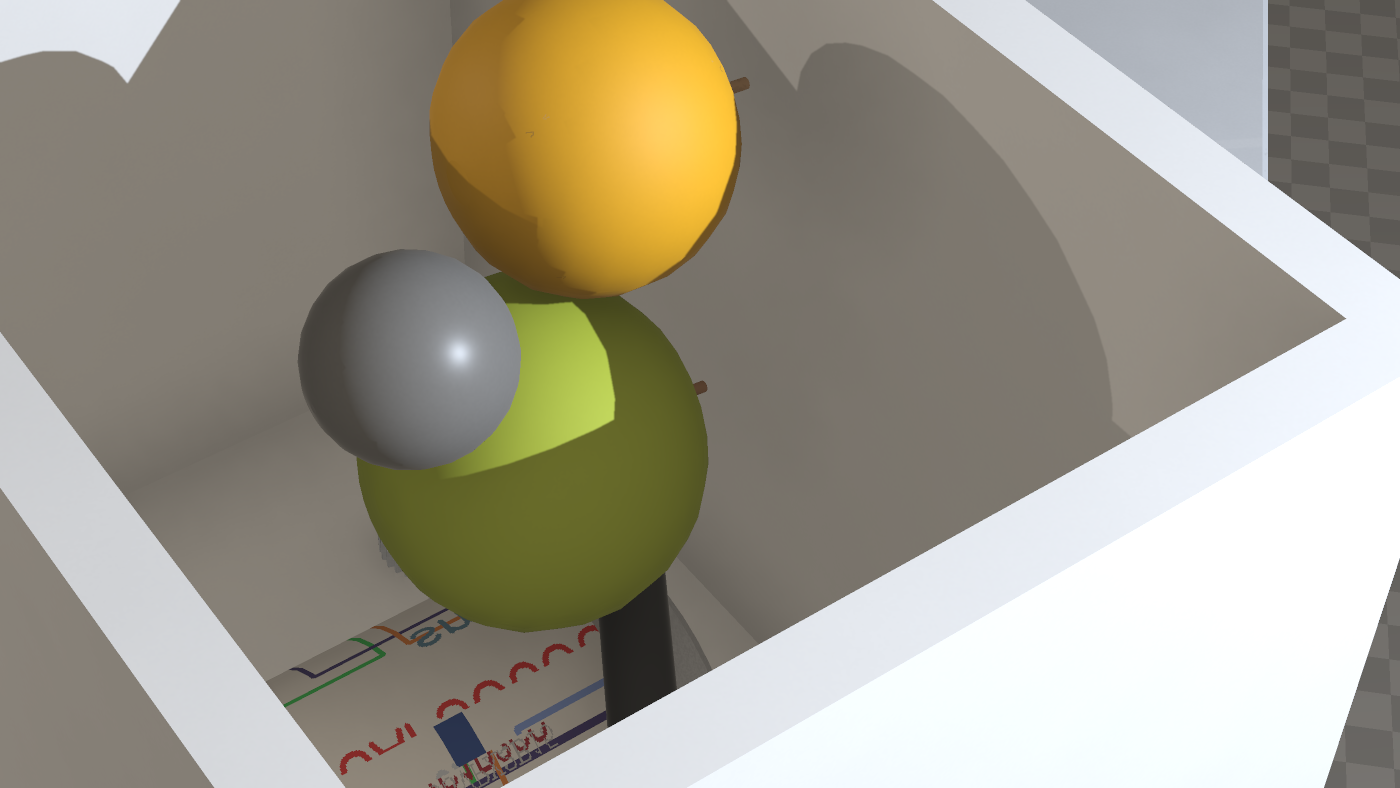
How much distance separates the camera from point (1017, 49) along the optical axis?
17.25 inches

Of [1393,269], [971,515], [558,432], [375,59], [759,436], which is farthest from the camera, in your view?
[1393,269]

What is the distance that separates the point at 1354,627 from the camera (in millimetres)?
432

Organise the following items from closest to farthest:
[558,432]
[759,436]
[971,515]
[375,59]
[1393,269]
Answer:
1. [558,432]
2. [971,515]
3. [759,436]
4. [375,59]
5. [1393,269]

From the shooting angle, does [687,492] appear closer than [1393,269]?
Yes

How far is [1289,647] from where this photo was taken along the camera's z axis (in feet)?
1.378

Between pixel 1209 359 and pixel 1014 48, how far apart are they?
6.4 cm

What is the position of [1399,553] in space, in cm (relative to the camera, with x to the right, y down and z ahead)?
(11.8, 2.7, 42.5)

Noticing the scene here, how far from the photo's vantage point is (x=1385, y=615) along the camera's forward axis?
1.607 meters

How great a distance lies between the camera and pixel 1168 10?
81.9 cm

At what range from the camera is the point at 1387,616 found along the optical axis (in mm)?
1607

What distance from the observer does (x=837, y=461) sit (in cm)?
54.9

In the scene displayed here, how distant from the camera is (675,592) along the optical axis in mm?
633

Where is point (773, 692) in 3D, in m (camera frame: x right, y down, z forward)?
(0.010, 0.040, 0.336)

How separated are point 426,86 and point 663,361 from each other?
0.172 meters

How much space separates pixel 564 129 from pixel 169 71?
0.545 ft

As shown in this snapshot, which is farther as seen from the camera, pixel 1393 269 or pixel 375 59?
pixel 1393 269

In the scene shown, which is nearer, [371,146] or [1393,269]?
[371,146]

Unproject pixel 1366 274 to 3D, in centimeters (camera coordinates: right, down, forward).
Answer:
(10.6, -1.9, 39.8)

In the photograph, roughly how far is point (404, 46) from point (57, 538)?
28.6 cm

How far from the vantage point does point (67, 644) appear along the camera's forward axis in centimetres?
36.6

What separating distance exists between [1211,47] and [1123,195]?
0.399 meters

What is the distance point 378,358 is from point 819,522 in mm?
162
